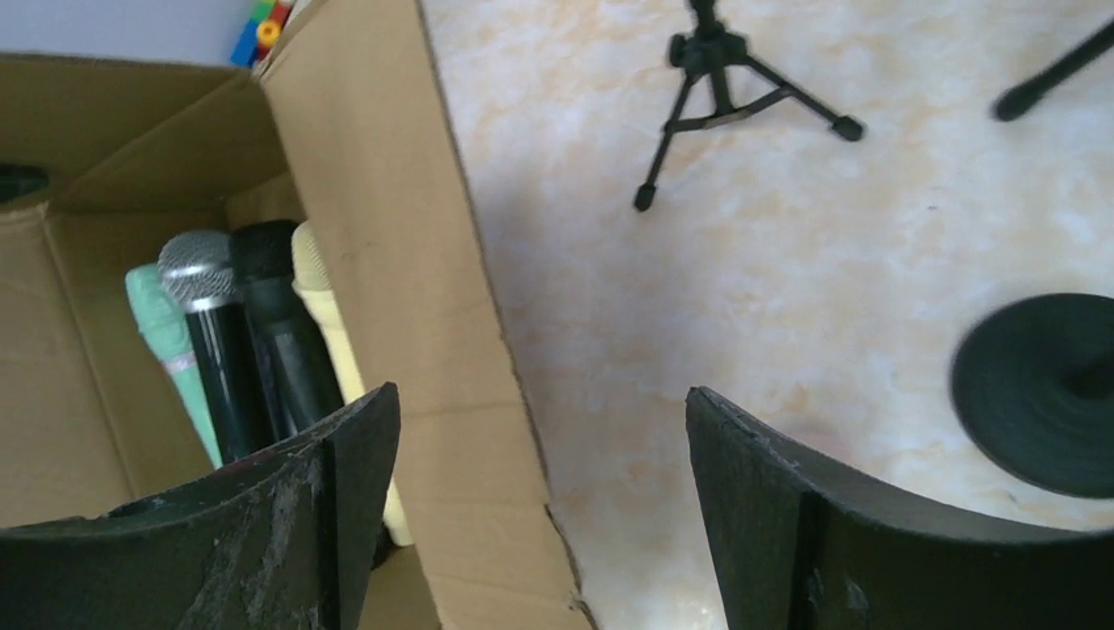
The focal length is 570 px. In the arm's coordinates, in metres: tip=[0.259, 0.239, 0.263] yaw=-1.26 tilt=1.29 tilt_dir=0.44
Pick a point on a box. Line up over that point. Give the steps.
Box: at (179, 147)
Spot straight below the gripper: (702, 490)
Offset right in the image ≈ -0.213 m
Offset up in the image ≈ 0.155 m
Image right, in the arm's axes = (cos(yaw), sin(yaw)) = (cos(-1.26), sin(-1.26)) = (0.306, -0.952)
Image up, in the arm's axes = (-sin(yaw), cos(yaw)) = (0.952, 0.306)
Move = offset right × image right + offset up × image up = -0.213 × (0.306, -0.952) + 0.155 × (0.952, 0.306) = (0.082, 0.250) m
Target = tip + move = (0.259, 0.239) + (0.082, 0.250) = (0.341, 0.489) m
Distance to move = √(0.082² + 0.250²) = 0.263 m
Lined up before moving (within 0.02 m)? 0.263 ≥ 0.02, so no
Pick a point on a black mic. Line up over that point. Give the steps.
Black mic: at (195, 268)
Spot straight below the gripper: (702, 490)
Offset right in the image ≈ -0.253 m
Offset up in the image ≈ 0.116 m
Image right, in the arm's axes = (cos(yaw), sin(yaw)) = (cos(-1.26), sin(-1.26)) = (0.306, -0.952)
Image up, in the arm's axes = (-sin(yaw), cos(yaw)) = (0.952, 0.306)
Move = offset right × image right + offset up × image up = -0.253 × (0.306, -0.952) + 0.116 × (0.952, 0.306) = (0.033, 0.276) m
Target = tip + move = (0.259, 0.239) + (0.033, 0.276) = (0.292, 0.515) m
Distance to move = √(0.033² + 0.276²) = 0.278 m
Lined up before moving (within 0.02 m)? 0.278 ≥ 0.02, so no
